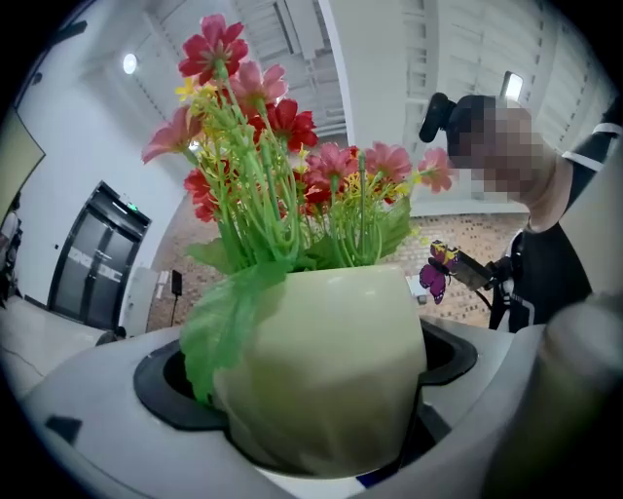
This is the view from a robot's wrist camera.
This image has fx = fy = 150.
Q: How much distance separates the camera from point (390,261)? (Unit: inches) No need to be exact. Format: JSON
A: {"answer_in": 63}
